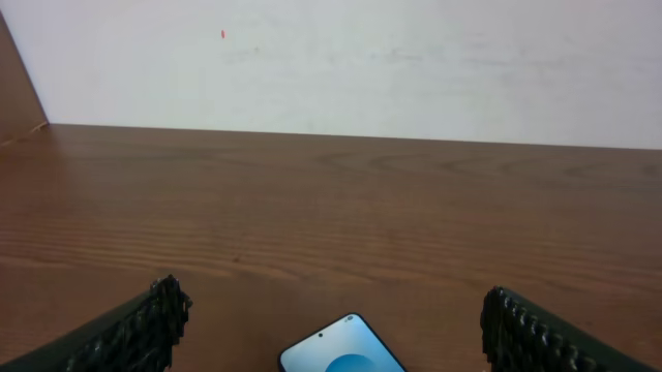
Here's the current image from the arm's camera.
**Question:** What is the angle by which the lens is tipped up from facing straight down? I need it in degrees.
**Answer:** 59

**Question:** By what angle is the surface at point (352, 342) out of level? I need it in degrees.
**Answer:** 2

